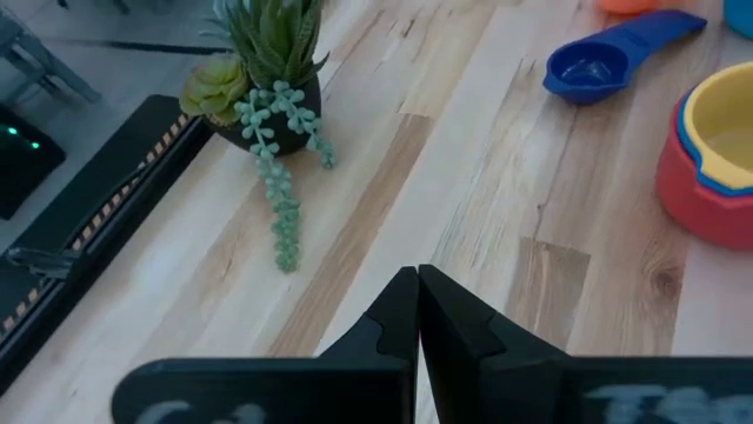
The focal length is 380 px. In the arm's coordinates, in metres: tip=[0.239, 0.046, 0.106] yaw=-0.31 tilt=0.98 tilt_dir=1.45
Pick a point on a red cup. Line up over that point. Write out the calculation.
Red cup: pixel (714, 216)
Going straight down, the gripper lands at: (458, 375)
Gap right in the image ≈ 0.130 m
Gap up in the image ≈ 0.054 m
Image right, in the arm's axes = (cos(yaw), sin(yaw)) = (cos(-0.31), sin(-0.31)) = (0.952, -0.305)
Image up, in the arm's axes = (-sin(yaw), cos(yaw)) = (0.305, 0.952)
Move = gap right * image right + gap up * image up = 0.130 * (0.952, -0.305) + 0.054 * (0.305, 0.952) = (0.140, 0.012) m
New position = tip + move = (0.239, 0.046) + (0.140, 0.012) = (0.379, 0.058) m
Length of the move = sqrt(0.140^2 + 0.012^2) = 0.141 m
Lined up to begin with (within 0.02 m)? 0.141 >= 0.02, so no
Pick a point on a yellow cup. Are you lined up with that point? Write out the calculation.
Yellow cup: pixel (718, 117)
Going straight down, the gripper lands at: (458, 375)
Gap right in the image ≈ 0.155 m
Gap up in the image ≈ 0.113 m
Image right, in the arm's axes = (cos(yaw), sin(yaw)) = (cos(-0.31), sin(-0.31)) = (0.952, -0.305)
Image up, in the arm's axes = (-sin(yaw), cos(yaw)) = (0.305, 0.952)
Move = gap right * image right + gap up * image up = 0.155 * (0.952, -0.305) + 0.113 * (0.305, 0.952) = (0.182, 0.060) m
New position = tip + move = (0.239, 0.046) + (0.182, 0.060) = (0.421, 0.106) m
Length of the move = sqrt(0.182^2 + 0.060^2) = 0.192 m
Lined up (within 0.02 m)? 0.192 >= 0.02, so no
